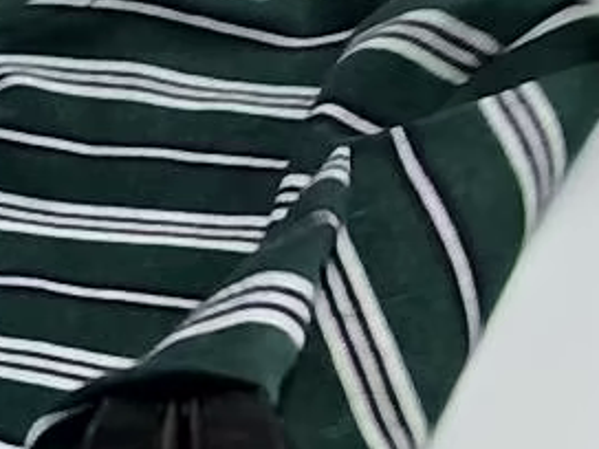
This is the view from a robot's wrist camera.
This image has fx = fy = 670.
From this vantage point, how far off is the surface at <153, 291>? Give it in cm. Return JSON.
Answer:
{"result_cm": 16.3}
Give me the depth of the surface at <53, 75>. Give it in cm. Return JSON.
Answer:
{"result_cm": 19.9}
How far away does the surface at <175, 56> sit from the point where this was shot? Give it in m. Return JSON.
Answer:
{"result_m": 0.201}
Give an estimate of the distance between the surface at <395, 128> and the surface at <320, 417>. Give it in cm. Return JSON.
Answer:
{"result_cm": 6.7}
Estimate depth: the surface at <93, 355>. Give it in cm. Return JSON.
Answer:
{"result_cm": 15.1}
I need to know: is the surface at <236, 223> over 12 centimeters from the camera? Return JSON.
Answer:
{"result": true}
